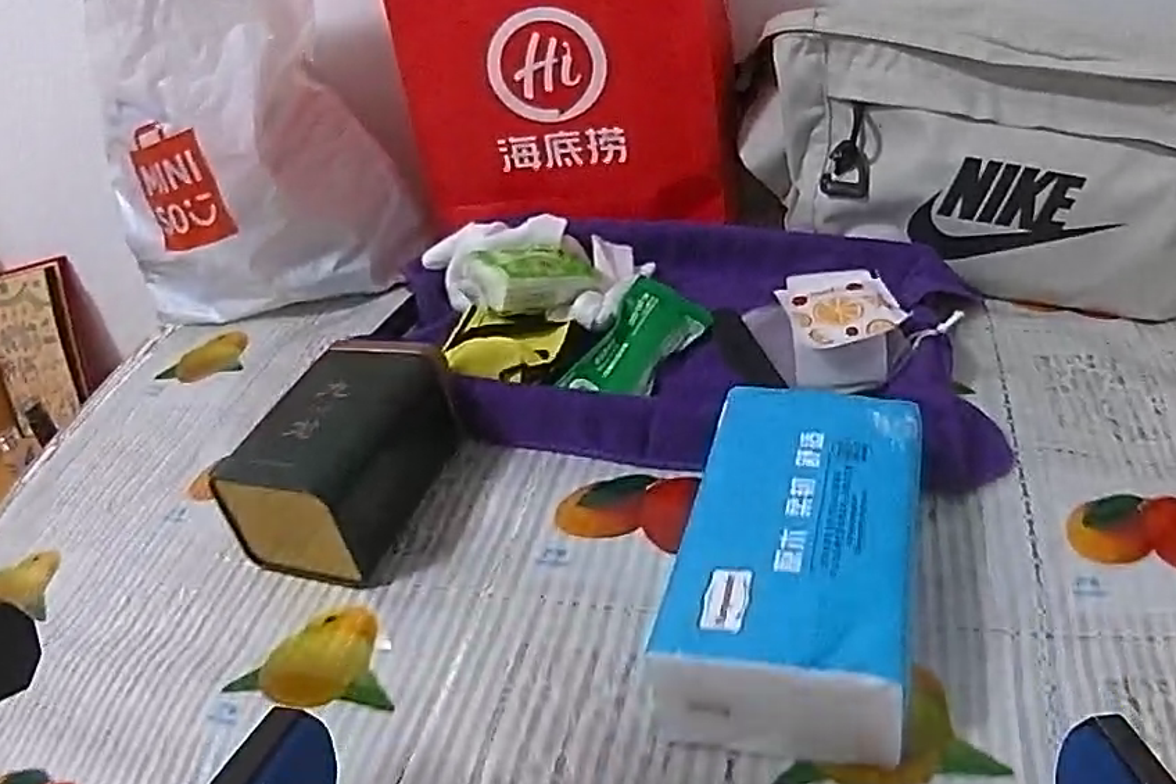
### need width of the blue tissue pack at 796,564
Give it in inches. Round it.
3 inches

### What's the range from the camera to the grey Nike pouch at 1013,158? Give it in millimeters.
492 millimeters

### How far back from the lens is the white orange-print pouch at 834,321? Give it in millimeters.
455 millimeters

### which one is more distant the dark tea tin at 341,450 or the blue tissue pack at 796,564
The dark tea tin

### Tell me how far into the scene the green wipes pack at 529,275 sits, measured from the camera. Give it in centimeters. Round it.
49 centimeters

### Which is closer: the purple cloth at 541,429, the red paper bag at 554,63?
The purple cloth

